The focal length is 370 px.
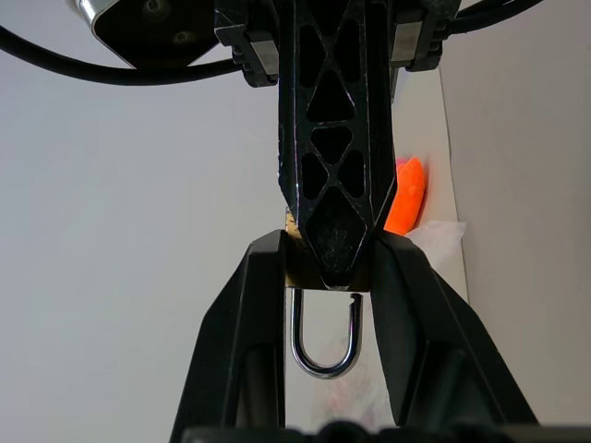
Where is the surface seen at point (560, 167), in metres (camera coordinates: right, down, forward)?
(0.161, -0.035, 0.220)

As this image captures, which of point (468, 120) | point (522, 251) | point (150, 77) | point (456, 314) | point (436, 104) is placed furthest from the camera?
point (436, 104)

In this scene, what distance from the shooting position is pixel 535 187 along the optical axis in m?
0.240

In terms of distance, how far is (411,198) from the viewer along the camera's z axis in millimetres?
448

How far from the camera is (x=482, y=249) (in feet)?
0.962

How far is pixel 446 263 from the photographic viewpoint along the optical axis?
0.300 metres

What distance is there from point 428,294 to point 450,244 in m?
0.265

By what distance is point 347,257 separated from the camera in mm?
86

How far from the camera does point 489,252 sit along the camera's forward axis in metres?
0.281

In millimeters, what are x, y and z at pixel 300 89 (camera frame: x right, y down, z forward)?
(1, -32, 86)

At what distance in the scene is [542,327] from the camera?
20.8cm

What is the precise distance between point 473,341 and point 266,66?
95 millimetres

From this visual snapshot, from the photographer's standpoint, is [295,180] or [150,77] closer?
[295,180]

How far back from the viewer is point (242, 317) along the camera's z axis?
0.209 feet

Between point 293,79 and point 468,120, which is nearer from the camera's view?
point 293,79

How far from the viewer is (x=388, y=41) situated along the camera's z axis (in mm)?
97

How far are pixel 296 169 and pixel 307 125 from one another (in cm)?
1.1

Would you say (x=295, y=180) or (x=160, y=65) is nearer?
(x=295, y=180)

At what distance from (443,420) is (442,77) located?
1.684 feet

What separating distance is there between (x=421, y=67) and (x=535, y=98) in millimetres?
203

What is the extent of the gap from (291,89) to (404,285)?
5.2cm

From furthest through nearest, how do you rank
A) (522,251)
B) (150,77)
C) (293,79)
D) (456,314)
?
(522,251)
(150,77)
(293,79)
(456,314)

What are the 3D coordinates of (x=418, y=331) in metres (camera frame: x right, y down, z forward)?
(0.021, 0.018, 0.062)
